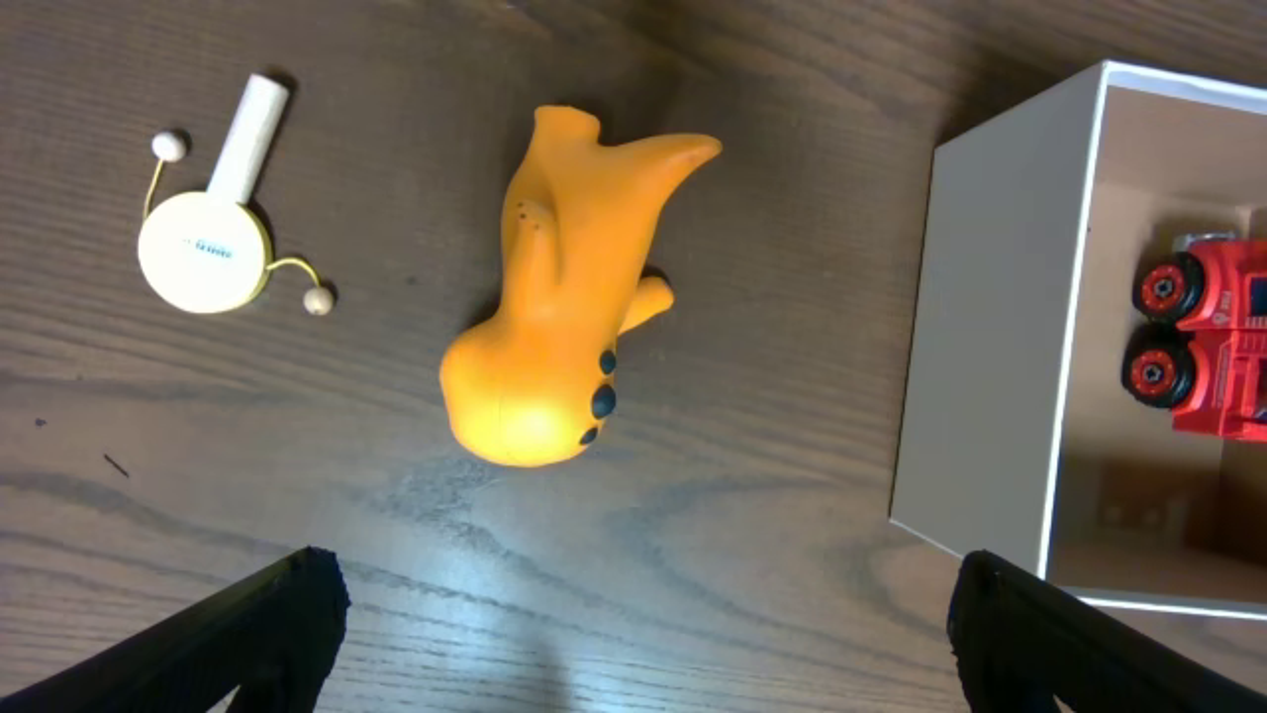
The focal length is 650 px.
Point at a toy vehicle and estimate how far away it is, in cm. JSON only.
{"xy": [1194, 363], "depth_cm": 29.8}
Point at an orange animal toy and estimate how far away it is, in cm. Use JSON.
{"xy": [529, 363], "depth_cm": 23.3}
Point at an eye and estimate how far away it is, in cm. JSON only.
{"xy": [604, 397], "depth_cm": 24.1}
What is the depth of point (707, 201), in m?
0.304
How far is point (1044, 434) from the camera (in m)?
0.216
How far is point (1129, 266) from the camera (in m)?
0.332
